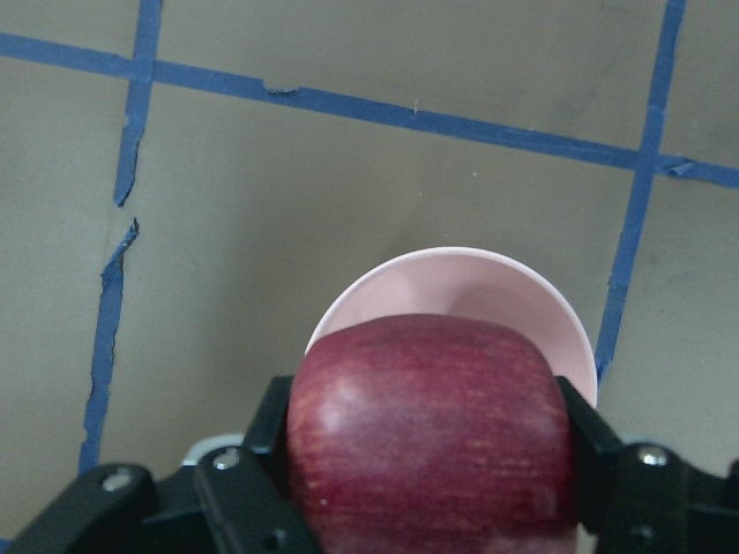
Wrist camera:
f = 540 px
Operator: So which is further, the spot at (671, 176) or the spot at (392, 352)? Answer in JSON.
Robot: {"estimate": "spot at (671, 176)"}
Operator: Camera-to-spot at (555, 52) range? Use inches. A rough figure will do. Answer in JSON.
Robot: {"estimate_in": 10}
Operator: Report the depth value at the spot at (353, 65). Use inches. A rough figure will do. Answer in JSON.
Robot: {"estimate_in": 10}
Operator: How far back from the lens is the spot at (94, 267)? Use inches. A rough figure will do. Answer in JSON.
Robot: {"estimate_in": 10}
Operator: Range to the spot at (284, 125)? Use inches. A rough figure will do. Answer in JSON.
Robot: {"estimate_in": 10}
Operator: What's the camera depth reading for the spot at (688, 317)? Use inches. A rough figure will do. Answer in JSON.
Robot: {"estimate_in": 11}
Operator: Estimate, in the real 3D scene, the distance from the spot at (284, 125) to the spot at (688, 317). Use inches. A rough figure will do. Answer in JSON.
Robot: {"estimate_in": 9}
